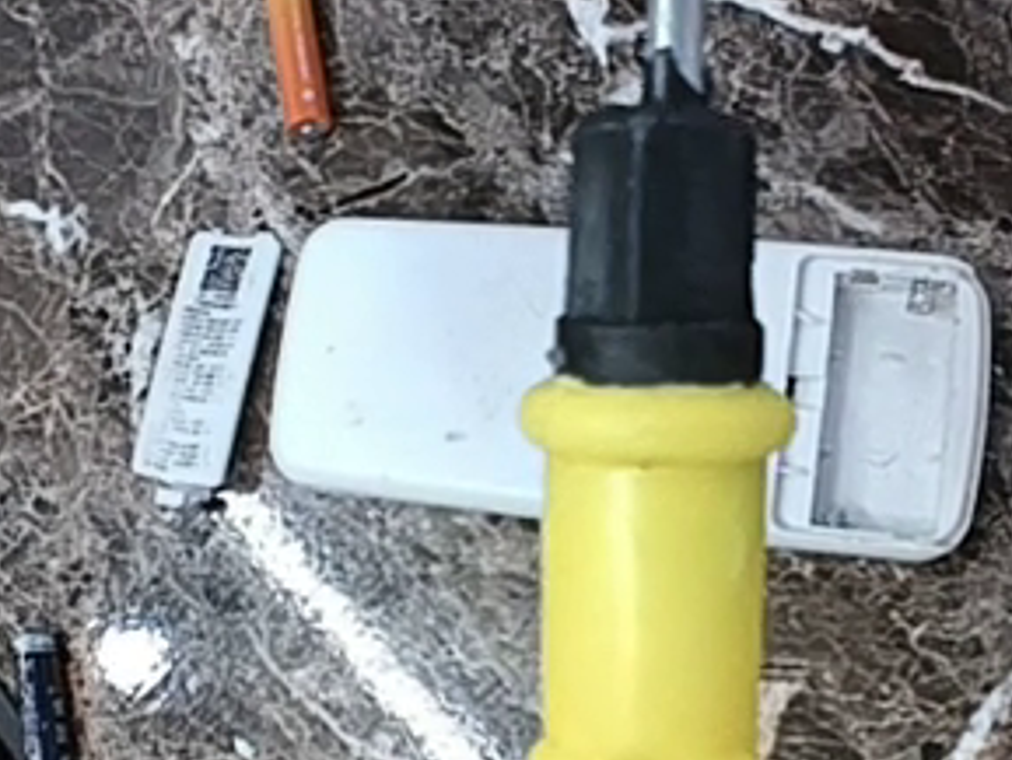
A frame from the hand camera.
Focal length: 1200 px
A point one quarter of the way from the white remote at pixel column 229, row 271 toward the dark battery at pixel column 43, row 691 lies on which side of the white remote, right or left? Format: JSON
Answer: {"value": "left"}
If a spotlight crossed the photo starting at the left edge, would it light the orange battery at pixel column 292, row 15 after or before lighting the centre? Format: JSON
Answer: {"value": "before"}
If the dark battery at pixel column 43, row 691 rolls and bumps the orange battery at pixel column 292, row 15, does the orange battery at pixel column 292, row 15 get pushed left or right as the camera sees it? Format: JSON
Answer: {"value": "right"}
